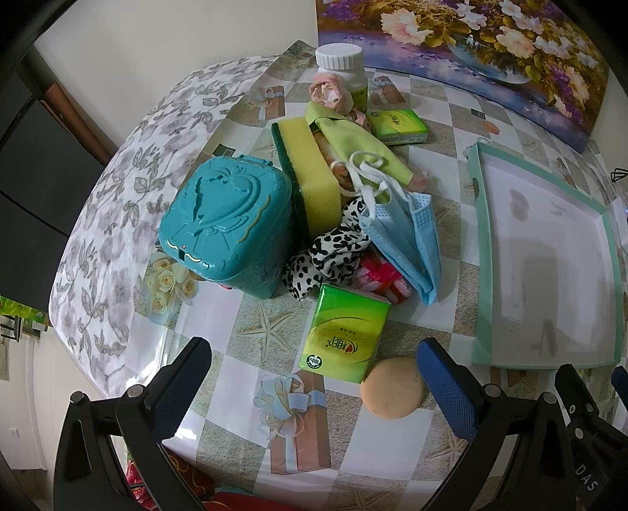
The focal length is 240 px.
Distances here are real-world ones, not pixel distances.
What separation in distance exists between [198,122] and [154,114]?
19.9 centimetres

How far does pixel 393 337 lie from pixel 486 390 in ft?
0.388

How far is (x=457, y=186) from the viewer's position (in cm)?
21.2

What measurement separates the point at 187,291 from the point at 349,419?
18.5 cm

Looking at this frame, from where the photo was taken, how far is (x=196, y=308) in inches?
8.11

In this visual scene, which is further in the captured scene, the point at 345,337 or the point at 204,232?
the point at 345,337

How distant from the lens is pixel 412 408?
0.474 feet

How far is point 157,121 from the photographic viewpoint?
0.343m

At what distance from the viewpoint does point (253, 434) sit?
163 mm

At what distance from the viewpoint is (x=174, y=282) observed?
0.698ft

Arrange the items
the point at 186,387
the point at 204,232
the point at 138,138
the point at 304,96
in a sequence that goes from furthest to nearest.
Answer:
1. the point at 138,138
2. the point at 304,96
3. the point at 204,232
4. the point at 186,387

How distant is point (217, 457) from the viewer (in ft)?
0.514

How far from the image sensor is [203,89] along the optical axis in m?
0.353

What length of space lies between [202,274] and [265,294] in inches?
2.56

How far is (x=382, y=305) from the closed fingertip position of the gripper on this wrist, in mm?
50

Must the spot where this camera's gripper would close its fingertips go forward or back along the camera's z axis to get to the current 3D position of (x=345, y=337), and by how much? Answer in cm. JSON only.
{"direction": "forward", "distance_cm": 2.0}

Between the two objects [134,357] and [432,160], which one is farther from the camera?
[432,160]

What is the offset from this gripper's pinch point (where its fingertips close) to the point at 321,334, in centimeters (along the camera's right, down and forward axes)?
(0.6, 0.7, 2.2)

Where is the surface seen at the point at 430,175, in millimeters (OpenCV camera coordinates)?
(125, -100, 220)

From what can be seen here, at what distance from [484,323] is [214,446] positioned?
25.2cm

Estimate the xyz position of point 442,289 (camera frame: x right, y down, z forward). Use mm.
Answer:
(110, 16, 184)

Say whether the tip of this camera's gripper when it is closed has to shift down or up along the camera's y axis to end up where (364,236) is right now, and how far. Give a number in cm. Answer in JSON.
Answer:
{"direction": "up", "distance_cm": 5.7}

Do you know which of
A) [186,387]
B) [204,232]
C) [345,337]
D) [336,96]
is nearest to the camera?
[186,387]

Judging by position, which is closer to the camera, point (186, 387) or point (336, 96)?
point (186, 387)

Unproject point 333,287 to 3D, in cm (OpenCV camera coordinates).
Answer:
(1.3, 1.1, 15.2)

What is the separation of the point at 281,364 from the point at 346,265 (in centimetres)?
9.4

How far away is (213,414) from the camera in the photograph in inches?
6.79
